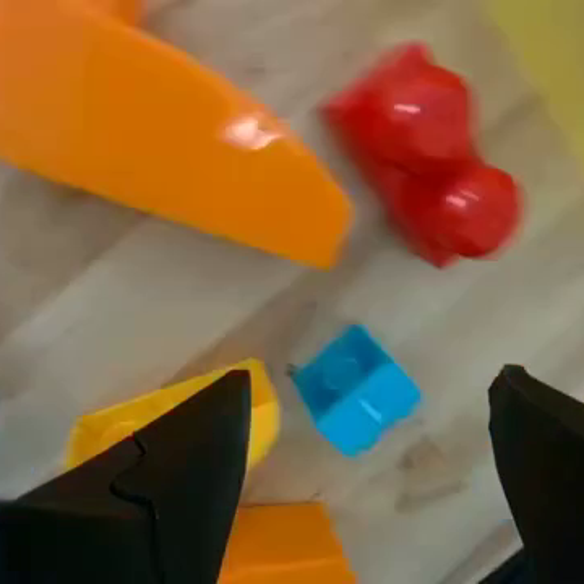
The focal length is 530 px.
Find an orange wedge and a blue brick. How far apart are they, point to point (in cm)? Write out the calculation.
Orange wedge: pixel (148, 132), depth ~ 12.2 cm
Blue brick: pixel (354, 386), depth ~ 16.4 cm
Gap across the image ~ 8.3 cm
Depth gap = 16.4 - 12.2 = 4.2 cm
Distance = sqrt(gap across the image**2 + depth gap**2) = sqrt(8.3**2 + 4.2**2) = 9.3 cm
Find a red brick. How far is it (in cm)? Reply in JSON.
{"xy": [422, 154], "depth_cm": 13.7}
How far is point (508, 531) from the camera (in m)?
0.253
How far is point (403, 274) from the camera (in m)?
0.189
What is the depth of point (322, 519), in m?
0.205
